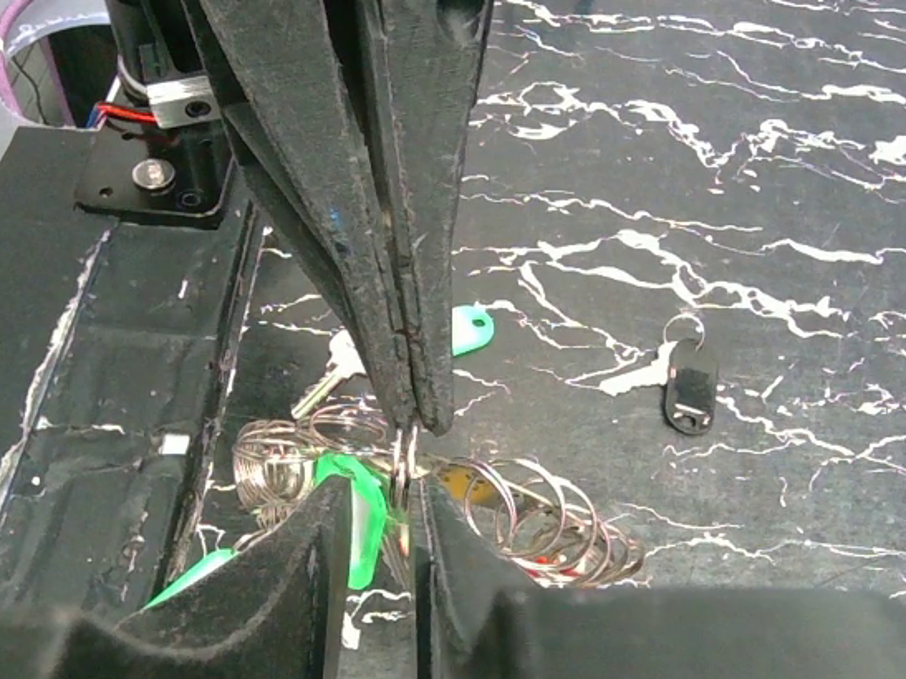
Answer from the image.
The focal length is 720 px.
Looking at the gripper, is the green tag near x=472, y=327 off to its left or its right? right
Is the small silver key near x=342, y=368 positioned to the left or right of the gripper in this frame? left
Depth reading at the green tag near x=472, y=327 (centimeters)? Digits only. 32.2
